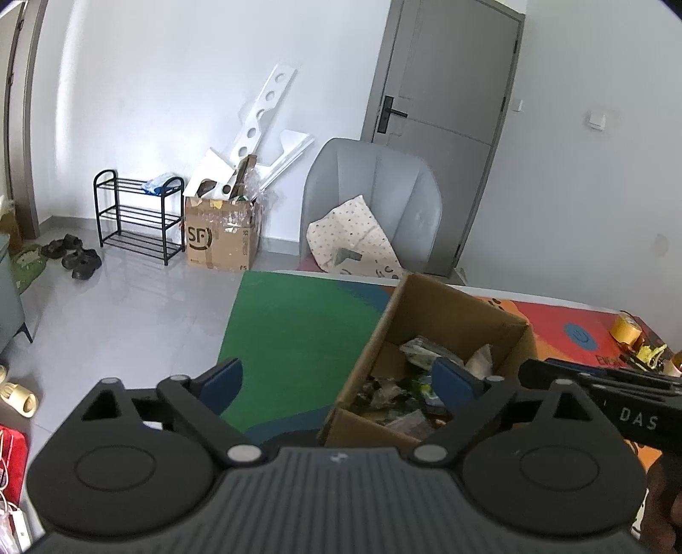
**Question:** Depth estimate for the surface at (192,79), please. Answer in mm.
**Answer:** 1405 mm

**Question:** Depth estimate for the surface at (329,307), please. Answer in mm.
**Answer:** 433 mm

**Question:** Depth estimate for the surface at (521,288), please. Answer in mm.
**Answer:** 1445 mm

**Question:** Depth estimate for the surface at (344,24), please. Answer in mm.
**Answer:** 1323 mm

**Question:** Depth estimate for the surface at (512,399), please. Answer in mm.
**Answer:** 81 mm

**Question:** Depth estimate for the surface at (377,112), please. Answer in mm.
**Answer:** 1621 mm

